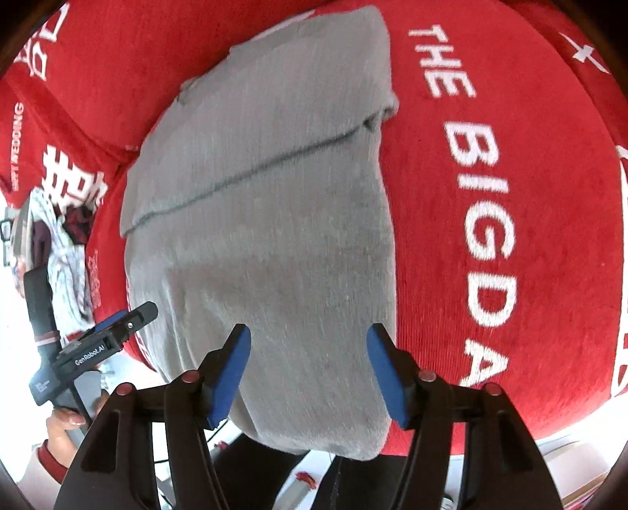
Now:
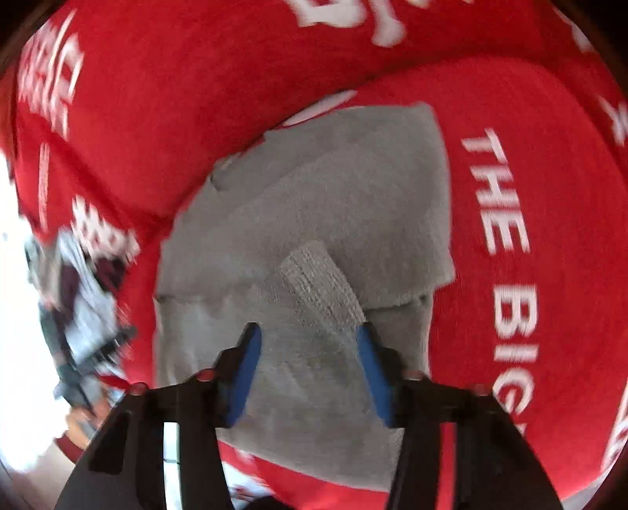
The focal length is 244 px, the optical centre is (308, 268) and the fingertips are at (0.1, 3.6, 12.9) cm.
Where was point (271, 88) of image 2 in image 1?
[237, 7]
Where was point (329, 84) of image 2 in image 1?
[292, 3]
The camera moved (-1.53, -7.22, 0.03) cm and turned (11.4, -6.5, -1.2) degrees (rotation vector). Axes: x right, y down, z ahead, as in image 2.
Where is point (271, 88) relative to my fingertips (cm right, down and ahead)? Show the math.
Match in image 1: (237, 7)
Lens distortion: too large to triangulate
Estimated depth: about 20.6 cm
Right of the camera: about -4.0 cm
Down from the camera: about -19.3 cm
From the fingertips = (right, down, depth) - fingertips = (-4.0, -19.3, 20.6) - (0.1, 3.6, 12.9) = (-4.1, -22.9, 7.7) cm
Between the fingers? no
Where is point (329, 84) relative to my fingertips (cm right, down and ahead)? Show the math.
Match in image 1: (292, 3)
Lens distortion: too large to triangulate
Estimated depth: about 21.3 cm
Right of the camera: about 2.3 cm
Down from the camera: about -20.4 cm
From the fingertips = (right, down, depth) - fingertips = (2.3, -20.4, 21.3) - (0.1, 3.6, 12.9) = (2.2, -24.0, 8.4) cm
Between the fingers? no
